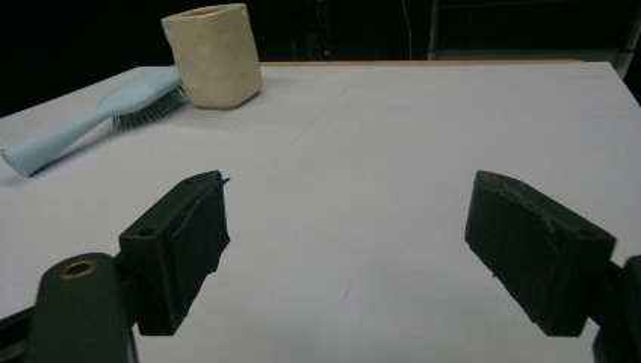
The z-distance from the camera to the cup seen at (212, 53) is 36 cm.
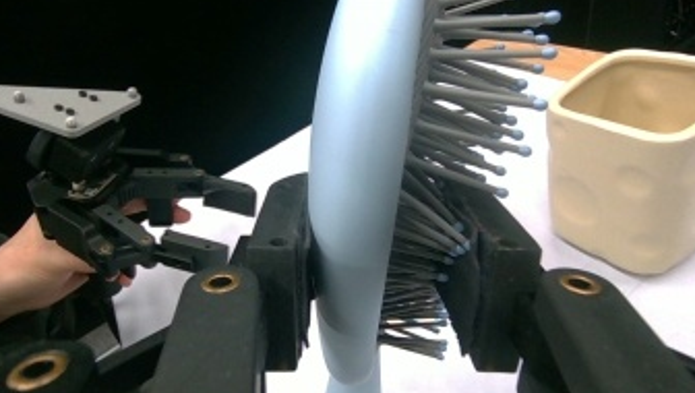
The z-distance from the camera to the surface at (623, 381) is 5 cm.
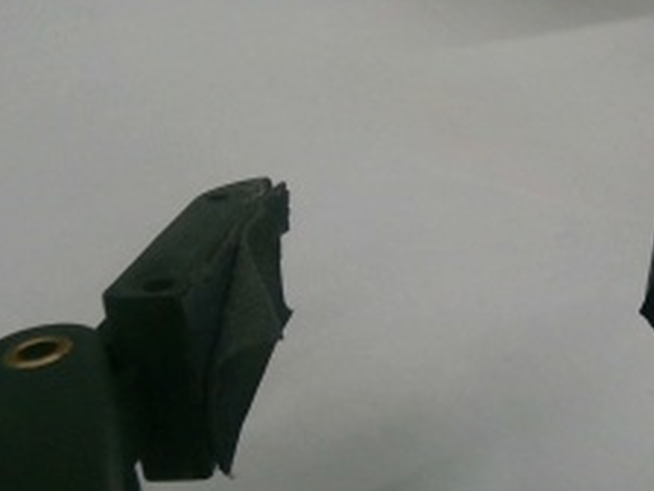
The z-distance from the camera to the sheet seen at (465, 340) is 15 cm.
